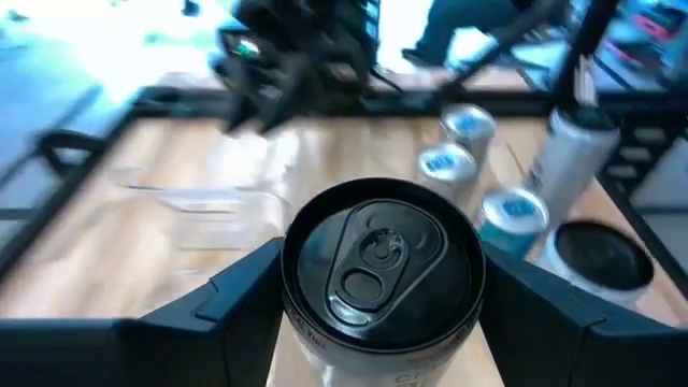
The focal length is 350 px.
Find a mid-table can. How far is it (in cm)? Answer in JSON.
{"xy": [445, 166], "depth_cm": 30.7}
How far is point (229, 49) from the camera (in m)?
0.355
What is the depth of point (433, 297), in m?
0.092
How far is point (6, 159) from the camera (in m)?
1.899
